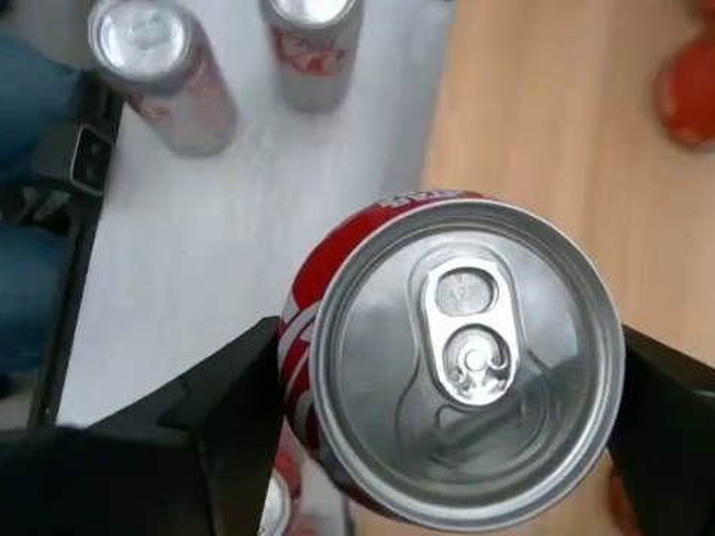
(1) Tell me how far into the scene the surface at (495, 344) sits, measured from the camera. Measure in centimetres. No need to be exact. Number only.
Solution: 8
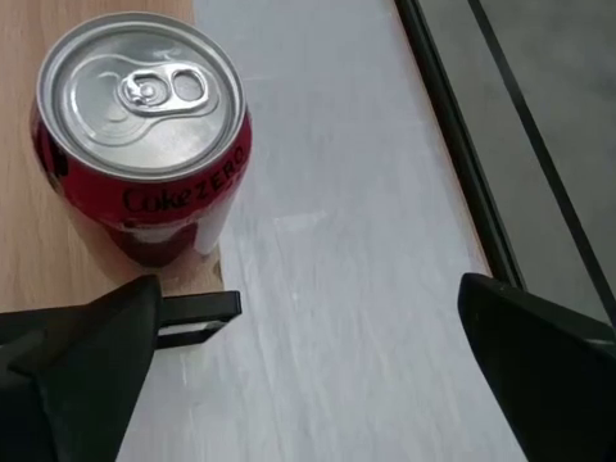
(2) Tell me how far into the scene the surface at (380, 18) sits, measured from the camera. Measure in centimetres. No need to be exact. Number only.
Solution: 56
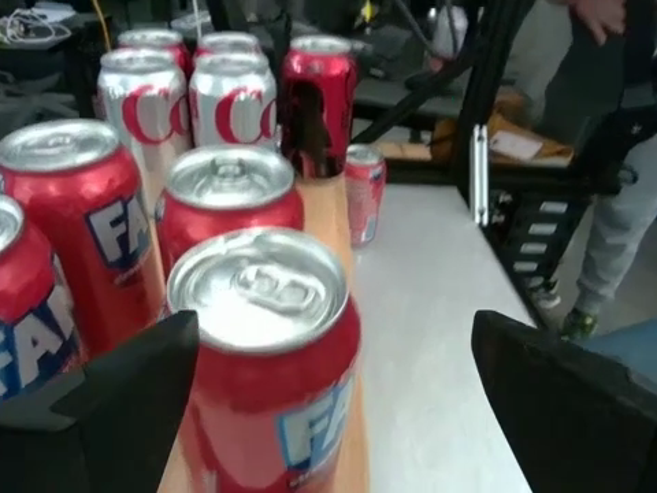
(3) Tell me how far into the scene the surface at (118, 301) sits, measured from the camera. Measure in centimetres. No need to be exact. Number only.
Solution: 22
